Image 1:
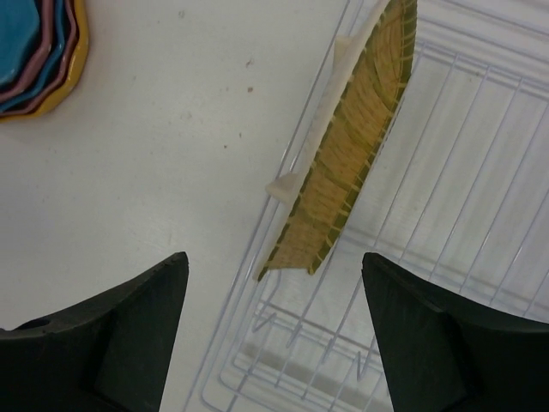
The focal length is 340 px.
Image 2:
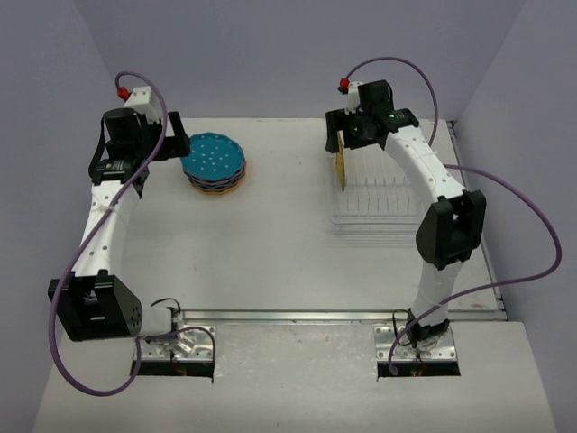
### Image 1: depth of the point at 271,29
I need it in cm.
33.8

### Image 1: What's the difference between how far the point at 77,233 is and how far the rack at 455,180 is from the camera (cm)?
5.5

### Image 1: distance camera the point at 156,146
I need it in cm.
36.3

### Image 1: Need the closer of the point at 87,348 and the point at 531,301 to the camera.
point at 87,348

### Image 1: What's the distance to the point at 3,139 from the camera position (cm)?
38.5

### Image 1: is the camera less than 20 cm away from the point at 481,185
nope

